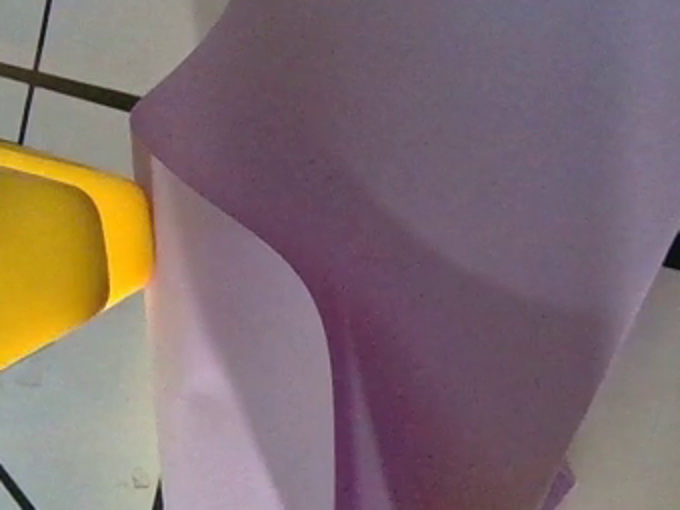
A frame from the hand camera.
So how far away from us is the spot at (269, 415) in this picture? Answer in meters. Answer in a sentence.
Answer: In this image, the depth of the spot at (269, 415) is roughly 0.123 m.
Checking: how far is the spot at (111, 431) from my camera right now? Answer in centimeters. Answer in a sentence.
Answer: Looking through the camera, the spot at (111, 431) is about 16.2 cm away.
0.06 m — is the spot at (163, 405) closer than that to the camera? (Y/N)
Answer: N
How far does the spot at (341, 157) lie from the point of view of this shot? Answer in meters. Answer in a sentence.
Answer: The z-distance from the camera to the spot at (341, 157) is 0.121 m.
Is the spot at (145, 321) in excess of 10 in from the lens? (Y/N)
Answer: N
